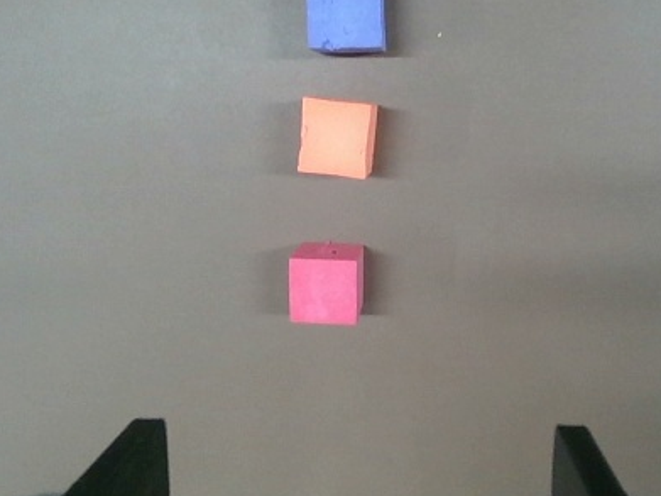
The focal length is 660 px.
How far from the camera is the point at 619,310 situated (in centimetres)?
60.7

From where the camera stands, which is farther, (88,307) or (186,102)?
(88,307)

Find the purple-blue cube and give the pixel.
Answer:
[344,14]

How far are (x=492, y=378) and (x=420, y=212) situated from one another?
18.1 cm

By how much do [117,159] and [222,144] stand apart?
0.338 ft

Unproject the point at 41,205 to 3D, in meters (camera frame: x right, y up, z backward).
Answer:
(-0.278, 0.042, -0.666)

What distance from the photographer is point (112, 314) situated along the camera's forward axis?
68.2cm

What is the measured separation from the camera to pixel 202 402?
2.264 ft

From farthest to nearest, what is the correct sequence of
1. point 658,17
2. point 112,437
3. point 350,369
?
1. point 112,437
2. point 350,369
3. point 658,17

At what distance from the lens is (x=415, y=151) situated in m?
0.602

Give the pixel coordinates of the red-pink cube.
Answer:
[325,285]

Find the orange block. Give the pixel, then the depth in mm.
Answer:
(338, 136), 549 mm

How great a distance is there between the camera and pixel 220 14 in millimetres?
599

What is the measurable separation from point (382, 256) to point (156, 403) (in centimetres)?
28.0

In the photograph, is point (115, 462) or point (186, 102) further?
point (186, 102)

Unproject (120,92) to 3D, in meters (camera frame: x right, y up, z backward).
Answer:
(-0.195, 0.146, -0.629)

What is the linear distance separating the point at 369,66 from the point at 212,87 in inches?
5.80

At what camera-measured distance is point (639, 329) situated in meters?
0.608

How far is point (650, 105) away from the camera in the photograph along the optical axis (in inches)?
22.07

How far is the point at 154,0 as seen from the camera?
0.605 metres
